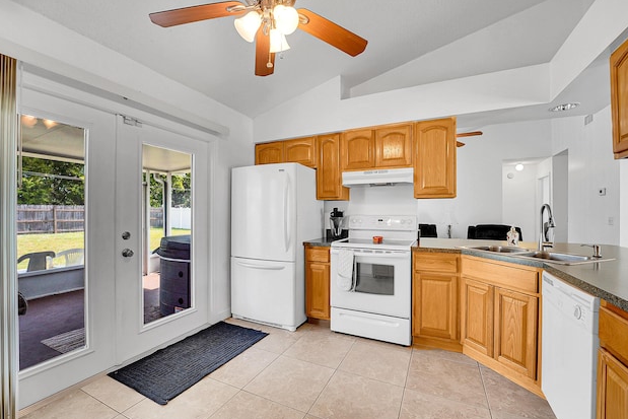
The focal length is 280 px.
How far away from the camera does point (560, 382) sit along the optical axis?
145 cm

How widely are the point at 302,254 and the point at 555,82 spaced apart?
2.62 meters

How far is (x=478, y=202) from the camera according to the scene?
10.8ft

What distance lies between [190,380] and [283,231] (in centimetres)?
143

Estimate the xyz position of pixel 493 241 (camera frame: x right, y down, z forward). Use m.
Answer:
(1.72, 0.31, 2.71)

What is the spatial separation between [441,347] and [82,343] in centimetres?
280

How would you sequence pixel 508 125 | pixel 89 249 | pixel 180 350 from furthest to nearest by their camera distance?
1. pixel 508 125
2. pixel 180 350
3. pixel 89 249

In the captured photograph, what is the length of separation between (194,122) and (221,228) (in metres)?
1.13

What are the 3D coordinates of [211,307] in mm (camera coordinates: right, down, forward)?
(-1076, 1034, 2943)

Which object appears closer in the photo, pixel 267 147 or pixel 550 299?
pixel 550 299

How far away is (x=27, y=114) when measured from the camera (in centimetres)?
169

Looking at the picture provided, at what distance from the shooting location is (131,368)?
2.11 meters

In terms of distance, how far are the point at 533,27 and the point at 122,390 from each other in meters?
4.21

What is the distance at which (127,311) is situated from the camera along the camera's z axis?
2191 millimetres

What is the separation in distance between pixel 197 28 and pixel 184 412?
256cm

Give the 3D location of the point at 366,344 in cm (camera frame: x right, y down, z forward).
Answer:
(48, 124, 257)

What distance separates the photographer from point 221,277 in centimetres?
307

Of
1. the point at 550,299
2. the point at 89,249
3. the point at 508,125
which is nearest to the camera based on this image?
the point at 550,299

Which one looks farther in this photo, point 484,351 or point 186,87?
point 186,87

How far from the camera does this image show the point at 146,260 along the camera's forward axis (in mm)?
2382

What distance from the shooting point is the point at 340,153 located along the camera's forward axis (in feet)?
10.4

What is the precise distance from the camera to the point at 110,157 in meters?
2.08
